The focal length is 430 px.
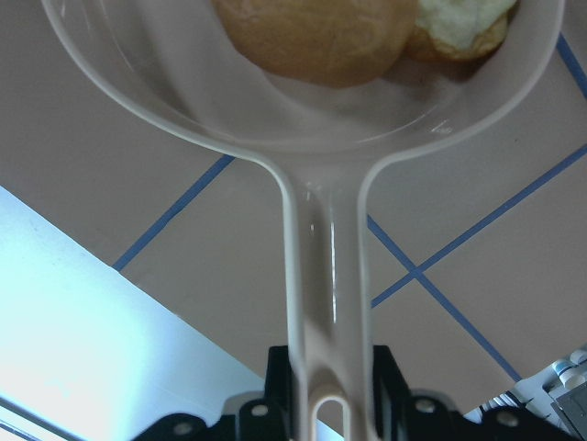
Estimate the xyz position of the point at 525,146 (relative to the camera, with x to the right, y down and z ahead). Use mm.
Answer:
(227, -75, 421)

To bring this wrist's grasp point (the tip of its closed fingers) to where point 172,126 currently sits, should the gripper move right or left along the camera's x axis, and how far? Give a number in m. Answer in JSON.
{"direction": "left", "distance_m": 0.061}

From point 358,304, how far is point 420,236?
0.337 m

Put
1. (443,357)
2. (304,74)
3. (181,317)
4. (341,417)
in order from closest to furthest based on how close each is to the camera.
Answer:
(341,417), (304,74), (181,317), (443,357)

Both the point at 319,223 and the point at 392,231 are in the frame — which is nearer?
the point at 319,223

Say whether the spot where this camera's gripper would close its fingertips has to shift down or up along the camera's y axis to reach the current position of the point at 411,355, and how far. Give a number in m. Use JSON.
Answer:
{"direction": "down", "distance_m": 0.109}

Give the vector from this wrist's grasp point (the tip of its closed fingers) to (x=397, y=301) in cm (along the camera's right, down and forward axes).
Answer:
(10.6, 3.5, 33.7)

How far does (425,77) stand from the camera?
0.748 ft

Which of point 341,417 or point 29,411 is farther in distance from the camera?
point 29,411

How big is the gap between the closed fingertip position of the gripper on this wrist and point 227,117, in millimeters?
135

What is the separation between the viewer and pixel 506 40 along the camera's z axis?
20.7 cm

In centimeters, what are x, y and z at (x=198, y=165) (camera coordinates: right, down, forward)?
(-9.5, -5.5, 41.5)

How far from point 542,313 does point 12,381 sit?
5.638ft

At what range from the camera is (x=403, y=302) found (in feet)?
1.632

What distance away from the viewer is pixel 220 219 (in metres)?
0.440

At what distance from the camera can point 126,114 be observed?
391mm

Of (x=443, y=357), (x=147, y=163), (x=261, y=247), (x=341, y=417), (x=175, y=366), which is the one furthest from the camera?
(x=175, y=366)

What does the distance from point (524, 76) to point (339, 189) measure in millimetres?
102

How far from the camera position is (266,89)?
0.226 metres

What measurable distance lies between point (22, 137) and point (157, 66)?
10.41 inches

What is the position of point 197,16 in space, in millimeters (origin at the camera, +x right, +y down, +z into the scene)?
(-50, -104, 215)

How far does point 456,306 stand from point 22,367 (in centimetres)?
157.6

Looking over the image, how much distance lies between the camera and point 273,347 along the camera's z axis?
6.24 inches

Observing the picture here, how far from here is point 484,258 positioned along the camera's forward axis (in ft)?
1.564

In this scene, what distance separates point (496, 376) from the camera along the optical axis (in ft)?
1.826

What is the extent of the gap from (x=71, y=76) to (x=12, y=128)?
0.256 ft

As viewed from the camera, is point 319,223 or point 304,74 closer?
point 319,223
